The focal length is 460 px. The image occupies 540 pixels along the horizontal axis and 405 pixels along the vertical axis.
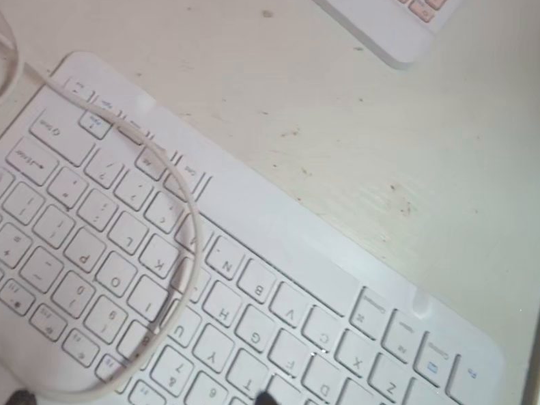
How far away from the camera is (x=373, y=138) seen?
0.869ft

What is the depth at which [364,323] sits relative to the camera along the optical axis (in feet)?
0.76

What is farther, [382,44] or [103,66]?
[382,44]

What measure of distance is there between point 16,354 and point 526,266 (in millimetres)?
248

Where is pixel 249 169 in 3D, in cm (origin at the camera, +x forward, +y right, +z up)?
(22.9, -1.1, 1.6)

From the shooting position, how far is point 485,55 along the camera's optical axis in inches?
12.16

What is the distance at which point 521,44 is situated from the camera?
32.2 centimetres

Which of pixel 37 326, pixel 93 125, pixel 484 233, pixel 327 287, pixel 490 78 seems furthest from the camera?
pixel 490 78

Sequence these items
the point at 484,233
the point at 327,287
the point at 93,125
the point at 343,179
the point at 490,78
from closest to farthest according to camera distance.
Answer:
the point at 93,125 → the point at 327,287 → the point at 343,179 → the point at 484,233 → the point at 490,78

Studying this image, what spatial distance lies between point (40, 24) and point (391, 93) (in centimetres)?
19.4

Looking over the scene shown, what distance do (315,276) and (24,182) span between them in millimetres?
139

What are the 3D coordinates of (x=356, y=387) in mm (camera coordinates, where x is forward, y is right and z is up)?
(223, 33, -73)

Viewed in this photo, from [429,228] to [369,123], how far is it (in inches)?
2.25

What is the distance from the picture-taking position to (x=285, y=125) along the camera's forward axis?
0.812ft

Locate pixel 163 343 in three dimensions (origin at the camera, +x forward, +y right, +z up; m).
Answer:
(0.195, -0.046, -0.056)

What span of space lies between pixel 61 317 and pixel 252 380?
84 mm

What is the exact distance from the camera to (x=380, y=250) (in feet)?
0.82

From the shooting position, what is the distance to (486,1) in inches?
12.64

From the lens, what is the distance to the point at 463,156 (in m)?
0.28

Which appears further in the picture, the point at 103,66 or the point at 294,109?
the point at 294,109

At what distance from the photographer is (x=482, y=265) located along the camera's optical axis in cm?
26.8

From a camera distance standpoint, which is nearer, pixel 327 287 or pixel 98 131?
pixel 98 131

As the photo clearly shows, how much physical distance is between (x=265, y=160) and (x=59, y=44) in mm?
119
